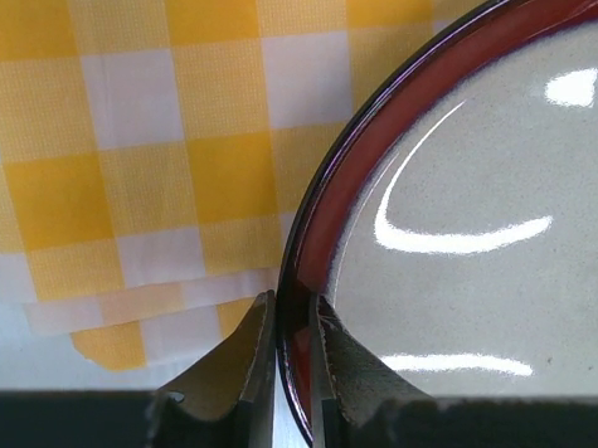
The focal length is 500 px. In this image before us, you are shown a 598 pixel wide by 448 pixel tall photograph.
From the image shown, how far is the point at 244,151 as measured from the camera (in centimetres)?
14.6

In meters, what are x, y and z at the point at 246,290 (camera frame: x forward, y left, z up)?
(0.158, 0.018, -0.022)

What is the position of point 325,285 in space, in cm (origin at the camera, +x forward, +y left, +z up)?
(14.5, -0.7, -1.8)

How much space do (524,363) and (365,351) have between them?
0.093 metres

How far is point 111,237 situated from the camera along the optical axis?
0.148 m

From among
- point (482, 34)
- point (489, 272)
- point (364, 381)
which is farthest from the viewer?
point (489, 272)

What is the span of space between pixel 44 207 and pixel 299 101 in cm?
8.0

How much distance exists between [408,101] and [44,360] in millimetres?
138

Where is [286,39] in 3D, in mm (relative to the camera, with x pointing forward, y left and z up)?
(140, 4, 51)

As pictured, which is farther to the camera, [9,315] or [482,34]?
[9,315]

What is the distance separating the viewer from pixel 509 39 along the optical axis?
0.427ft

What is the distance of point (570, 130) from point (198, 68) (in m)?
0.106

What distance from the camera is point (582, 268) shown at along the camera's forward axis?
6.09 inches

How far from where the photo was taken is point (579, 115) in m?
0.140

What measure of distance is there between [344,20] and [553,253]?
0.306 feet

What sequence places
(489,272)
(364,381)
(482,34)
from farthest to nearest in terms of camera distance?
(489,272) → (482,34) → (364,381)

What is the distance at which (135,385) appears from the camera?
16.4 centimetres

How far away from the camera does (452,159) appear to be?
0.459ft

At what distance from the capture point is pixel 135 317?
6.16 inches

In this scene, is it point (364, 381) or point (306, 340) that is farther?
point (306, 340)

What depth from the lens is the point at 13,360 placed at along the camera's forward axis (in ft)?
0.517

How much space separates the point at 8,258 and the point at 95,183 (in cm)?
3.6
